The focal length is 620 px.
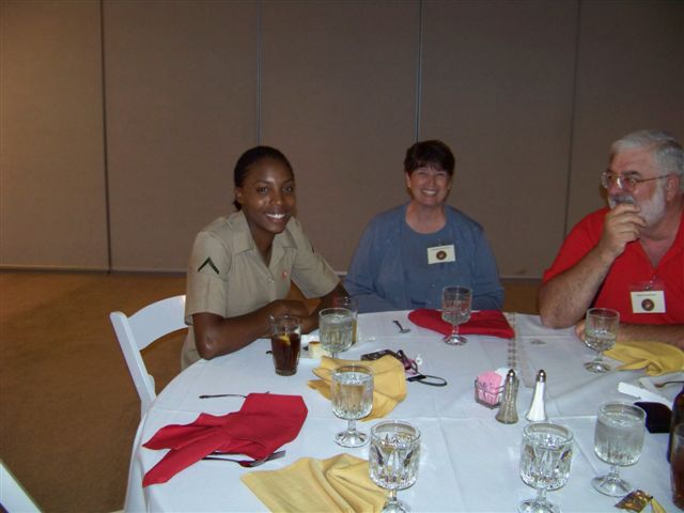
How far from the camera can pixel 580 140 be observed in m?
5.93

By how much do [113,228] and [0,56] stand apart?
1907 millimetres

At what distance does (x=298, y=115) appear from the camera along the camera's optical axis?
5.92m

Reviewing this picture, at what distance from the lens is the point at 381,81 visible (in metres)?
5.86

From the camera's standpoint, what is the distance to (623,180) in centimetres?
231

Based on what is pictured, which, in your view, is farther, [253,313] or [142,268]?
[142,268]

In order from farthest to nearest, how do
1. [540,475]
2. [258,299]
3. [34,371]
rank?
1. [34,371]
2. [258,299]
3. [540,475]

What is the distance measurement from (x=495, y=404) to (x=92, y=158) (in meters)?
5.46

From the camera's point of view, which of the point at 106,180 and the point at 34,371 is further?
the point at 106,180

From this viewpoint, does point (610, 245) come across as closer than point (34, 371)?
Yes

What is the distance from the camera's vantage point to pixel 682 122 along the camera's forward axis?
19.4 feet

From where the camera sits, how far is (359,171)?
6035 millimetres

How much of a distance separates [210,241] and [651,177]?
5.33ft

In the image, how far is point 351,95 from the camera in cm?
589

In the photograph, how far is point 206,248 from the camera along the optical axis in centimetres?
218

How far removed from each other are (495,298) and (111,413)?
6.81 feet

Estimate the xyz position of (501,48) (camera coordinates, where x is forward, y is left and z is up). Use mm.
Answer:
(5773, -1498, 1949)

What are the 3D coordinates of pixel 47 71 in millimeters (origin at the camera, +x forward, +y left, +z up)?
(5871, 2808, 1768)

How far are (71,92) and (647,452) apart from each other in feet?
19.6

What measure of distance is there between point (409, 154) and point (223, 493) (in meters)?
2.15

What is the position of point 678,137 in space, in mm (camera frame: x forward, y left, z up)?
(5922, -3233, 1146)

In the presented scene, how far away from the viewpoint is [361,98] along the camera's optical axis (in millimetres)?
5895

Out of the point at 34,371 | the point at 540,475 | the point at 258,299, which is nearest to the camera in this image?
the point at 540,475
